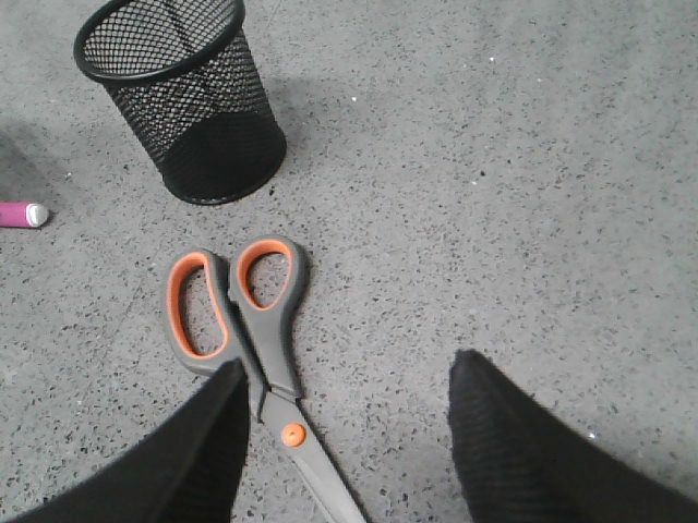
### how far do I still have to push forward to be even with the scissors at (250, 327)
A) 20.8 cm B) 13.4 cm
B) 13.4 cm

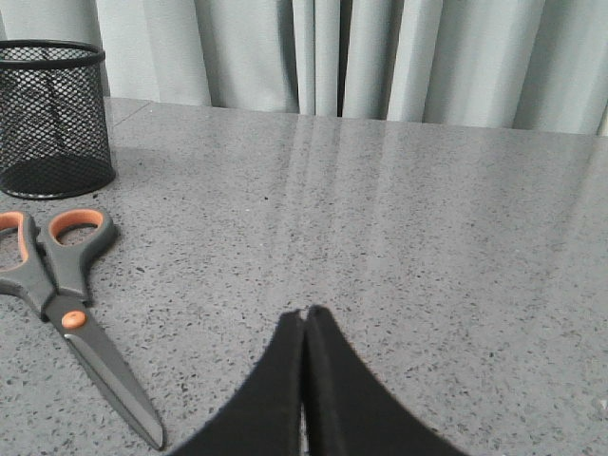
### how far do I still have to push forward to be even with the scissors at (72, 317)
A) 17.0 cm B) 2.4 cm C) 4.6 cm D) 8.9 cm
D) 8.9 cm

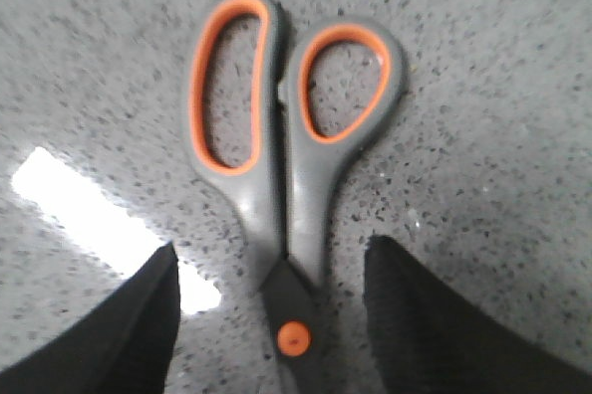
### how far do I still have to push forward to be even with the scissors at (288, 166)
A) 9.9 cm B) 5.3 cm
B) 5.3 cm

